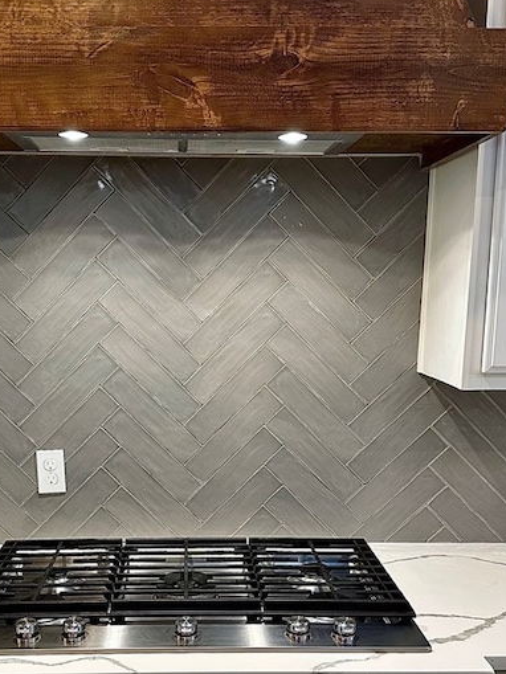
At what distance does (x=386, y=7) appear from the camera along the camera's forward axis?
4.65 feet

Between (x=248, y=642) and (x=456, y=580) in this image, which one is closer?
(x=248, y=642)

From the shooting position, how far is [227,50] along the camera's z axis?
137 centimetres

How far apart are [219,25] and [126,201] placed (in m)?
0.59

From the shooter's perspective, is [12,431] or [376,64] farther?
[12,431]

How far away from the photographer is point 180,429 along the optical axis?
6.25ft

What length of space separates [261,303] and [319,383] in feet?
0.82

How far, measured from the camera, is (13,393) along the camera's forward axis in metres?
1.86

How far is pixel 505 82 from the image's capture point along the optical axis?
145cm

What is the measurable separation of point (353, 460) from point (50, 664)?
96 centimetres

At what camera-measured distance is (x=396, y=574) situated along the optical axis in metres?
1.75

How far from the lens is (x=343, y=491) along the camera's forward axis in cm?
195

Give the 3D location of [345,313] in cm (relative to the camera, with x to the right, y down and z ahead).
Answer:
(23, -6, 194)

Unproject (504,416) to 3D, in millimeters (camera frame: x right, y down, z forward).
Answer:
(639, 207, 1975)

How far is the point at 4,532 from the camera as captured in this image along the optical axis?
73.7 inches

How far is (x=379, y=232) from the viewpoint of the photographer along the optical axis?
194cm

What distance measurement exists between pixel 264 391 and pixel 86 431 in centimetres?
46

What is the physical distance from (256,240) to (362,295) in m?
0.30

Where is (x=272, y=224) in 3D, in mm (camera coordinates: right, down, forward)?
(45, -274, 1914)

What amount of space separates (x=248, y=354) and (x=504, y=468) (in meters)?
0.72
